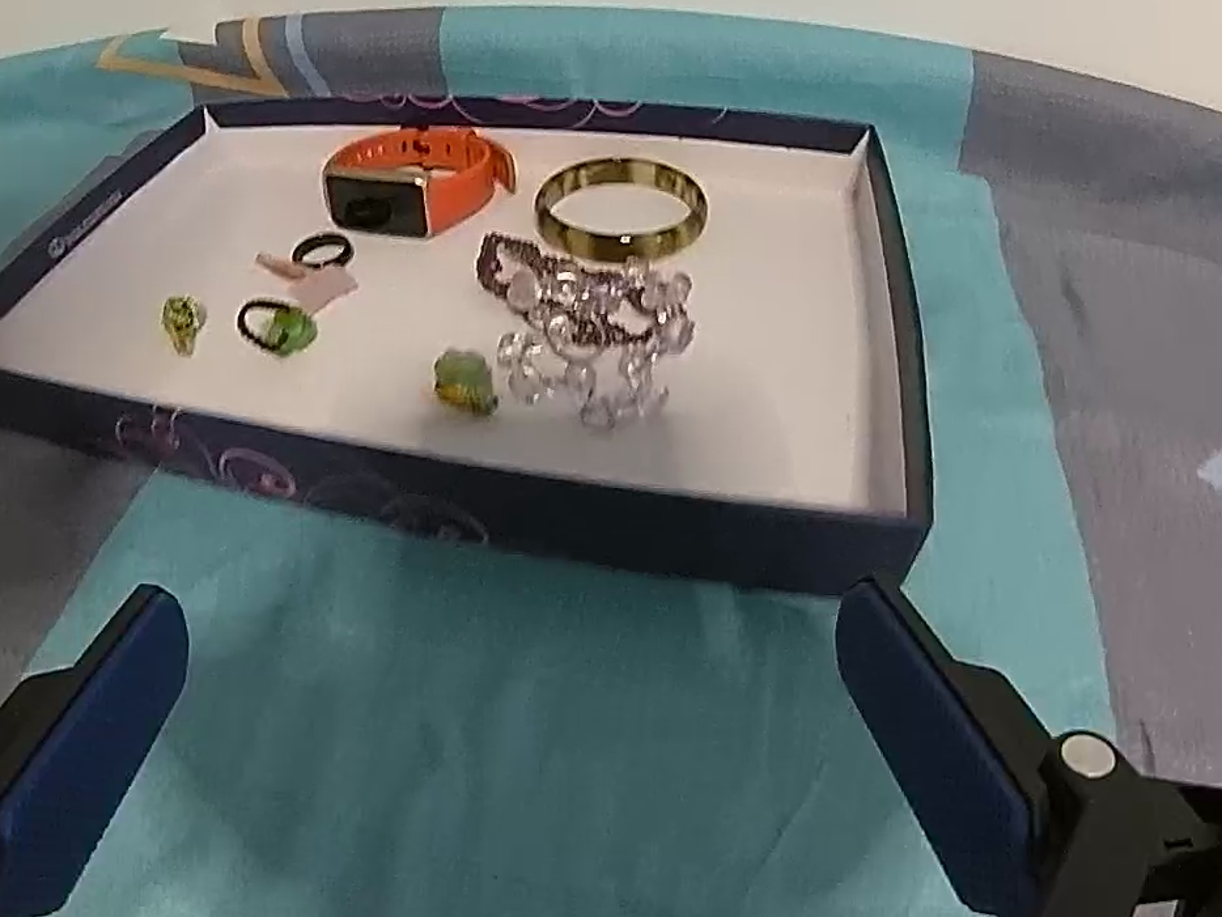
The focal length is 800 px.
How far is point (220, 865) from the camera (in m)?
0.131
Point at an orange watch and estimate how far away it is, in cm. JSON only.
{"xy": [397, 179], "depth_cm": 27.5}
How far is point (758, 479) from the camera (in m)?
0.193
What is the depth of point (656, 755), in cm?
14.4
